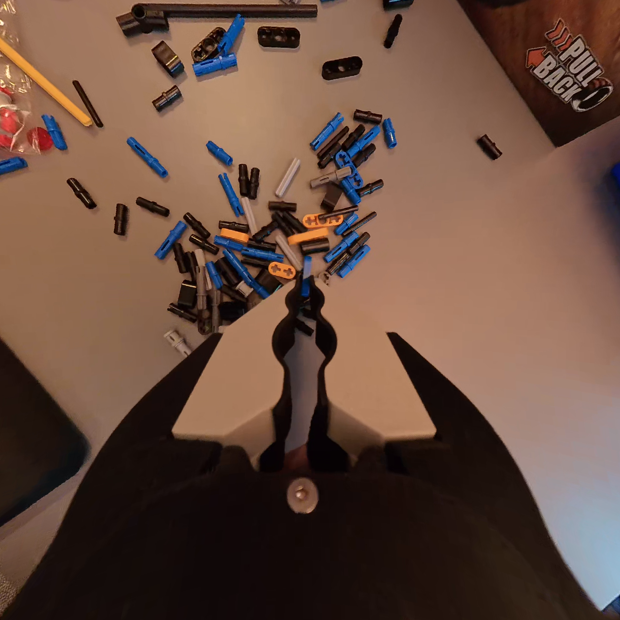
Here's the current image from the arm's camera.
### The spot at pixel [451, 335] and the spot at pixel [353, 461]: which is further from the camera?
the spot at pixel [451, 335]

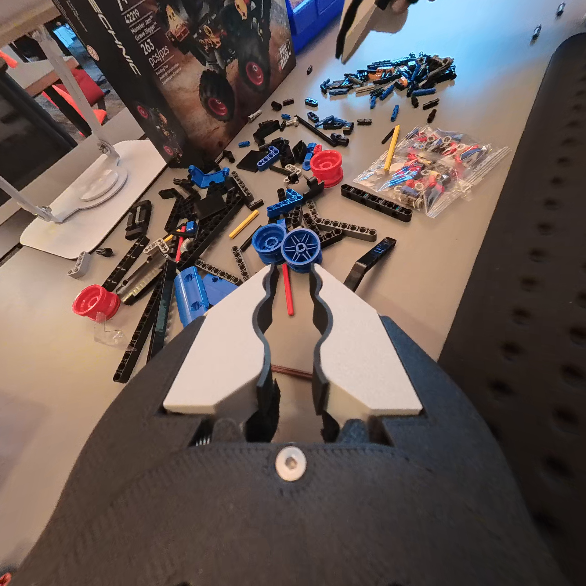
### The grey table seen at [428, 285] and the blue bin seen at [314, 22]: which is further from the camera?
the blue bin

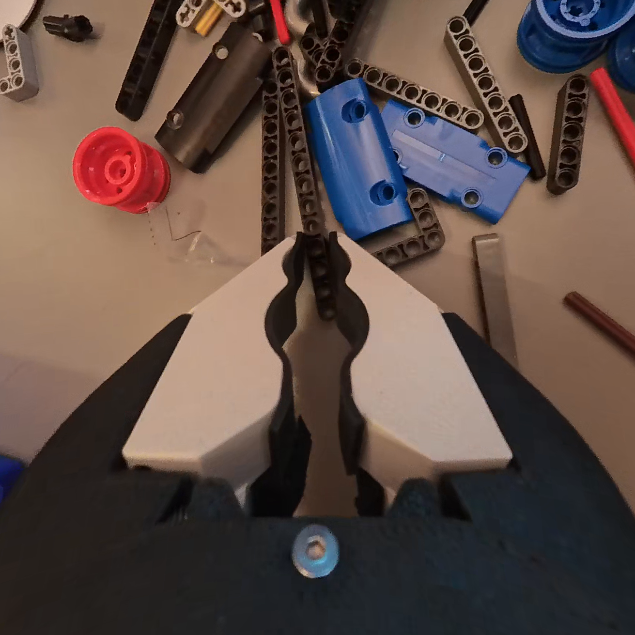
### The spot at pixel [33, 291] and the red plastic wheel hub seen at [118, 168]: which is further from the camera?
the spot at pixel [33, 291]

